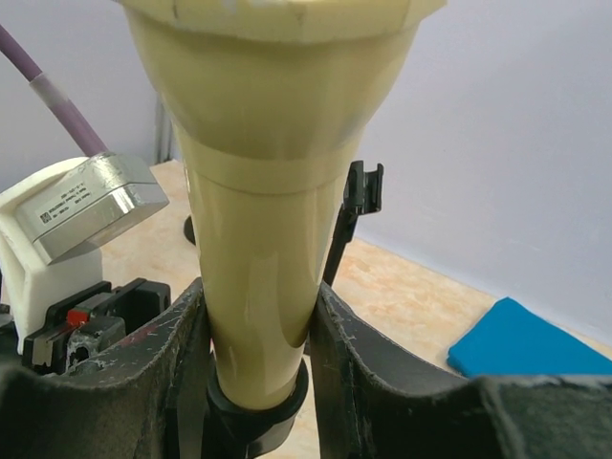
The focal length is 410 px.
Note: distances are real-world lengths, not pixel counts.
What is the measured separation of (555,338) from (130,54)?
81.0cm

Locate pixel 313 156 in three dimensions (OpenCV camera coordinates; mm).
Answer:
(1, -12, 70)

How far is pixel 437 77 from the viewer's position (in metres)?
0.645

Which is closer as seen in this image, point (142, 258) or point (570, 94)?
point (142, 258)

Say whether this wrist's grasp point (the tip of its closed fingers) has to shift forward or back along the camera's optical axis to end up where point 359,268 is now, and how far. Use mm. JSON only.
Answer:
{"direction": "forward", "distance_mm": 510}

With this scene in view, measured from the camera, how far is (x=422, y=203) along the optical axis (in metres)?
0.718

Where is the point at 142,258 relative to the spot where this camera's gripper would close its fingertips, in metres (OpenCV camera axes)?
(-0.205, 0.018, 0.392)

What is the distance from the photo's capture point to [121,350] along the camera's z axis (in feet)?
0.266

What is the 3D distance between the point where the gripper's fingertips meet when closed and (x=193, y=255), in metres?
0.451

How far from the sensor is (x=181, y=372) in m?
0.083

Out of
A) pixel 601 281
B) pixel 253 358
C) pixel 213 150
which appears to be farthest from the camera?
pixel 601 281

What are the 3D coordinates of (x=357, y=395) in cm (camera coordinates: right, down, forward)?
(0.8, 2.7, 6.9)

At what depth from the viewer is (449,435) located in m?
0.043

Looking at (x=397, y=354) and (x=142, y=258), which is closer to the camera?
(x=397, y=354)

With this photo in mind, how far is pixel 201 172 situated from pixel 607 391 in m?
0.065

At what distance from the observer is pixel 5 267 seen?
133mm

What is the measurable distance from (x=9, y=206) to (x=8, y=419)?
0.130 m

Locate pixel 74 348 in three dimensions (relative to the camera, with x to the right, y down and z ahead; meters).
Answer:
(-0.076, 0.039, 0.129)

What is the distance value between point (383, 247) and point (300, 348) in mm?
652

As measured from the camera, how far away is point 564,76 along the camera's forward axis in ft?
1.904

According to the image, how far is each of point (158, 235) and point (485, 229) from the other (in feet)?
1.690

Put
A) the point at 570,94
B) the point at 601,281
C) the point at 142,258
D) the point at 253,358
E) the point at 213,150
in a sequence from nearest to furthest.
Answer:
the point at 213,150, the point at 253,358, the point at 142,258, the point at 570,94, the point at 601,281

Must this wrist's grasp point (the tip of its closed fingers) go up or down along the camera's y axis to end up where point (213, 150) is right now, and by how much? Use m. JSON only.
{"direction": "up", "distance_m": 0.035}

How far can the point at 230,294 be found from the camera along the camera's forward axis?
10.4cm

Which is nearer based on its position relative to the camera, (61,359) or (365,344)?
(365,344)

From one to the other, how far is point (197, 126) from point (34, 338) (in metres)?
0.113

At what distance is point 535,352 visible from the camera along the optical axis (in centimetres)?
54.1
